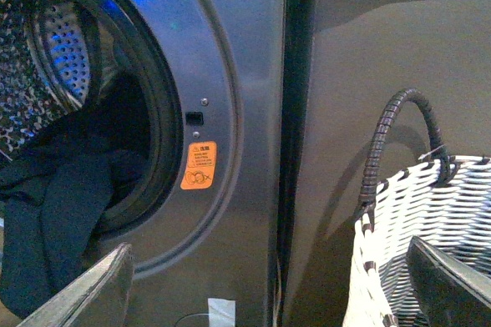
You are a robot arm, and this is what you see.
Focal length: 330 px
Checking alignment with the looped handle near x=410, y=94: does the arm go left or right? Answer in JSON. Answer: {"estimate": "right"}
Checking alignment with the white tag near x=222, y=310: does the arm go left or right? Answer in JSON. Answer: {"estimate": "left"}
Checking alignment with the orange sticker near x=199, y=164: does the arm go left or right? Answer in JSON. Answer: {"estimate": "left"}
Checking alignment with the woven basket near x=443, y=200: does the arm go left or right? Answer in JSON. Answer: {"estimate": "right"}
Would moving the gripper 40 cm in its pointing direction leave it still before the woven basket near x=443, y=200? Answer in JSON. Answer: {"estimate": false}
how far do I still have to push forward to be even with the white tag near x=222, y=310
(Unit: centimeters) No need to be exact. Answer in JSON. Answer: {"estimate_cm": 26}
